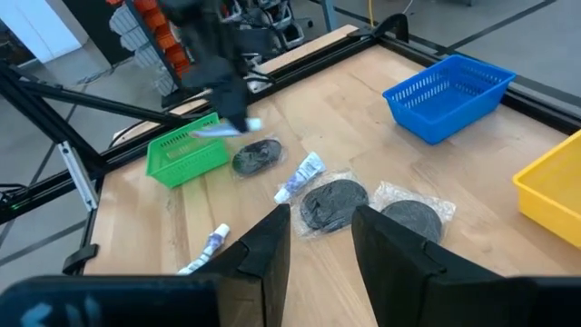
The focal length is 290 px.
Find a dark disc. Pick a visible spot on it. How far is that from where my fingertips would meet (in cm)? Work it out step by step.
Where the fingertips would meet: at (320, 215), depth ≈ 10.9 cm
Dark disc: at (410, 213), depth ≈ 36.9 cm
Ahead = object depth - fingertip depth = 36.9 - 10.9 = 26.0 cm
Right of the fingertips ≈ 13.9 cm
Down from the fingertips ≈ 4.1 cm
Distance = sqrt(ahead^2 + right^2 + down^2) = sqrt(26.0^2 + 13.9^2 + 4.1^2) = 29.8 cm
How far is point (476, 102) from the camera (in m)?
0.40
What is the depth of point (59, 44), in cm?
404.5
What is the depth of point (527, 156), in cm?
37.9
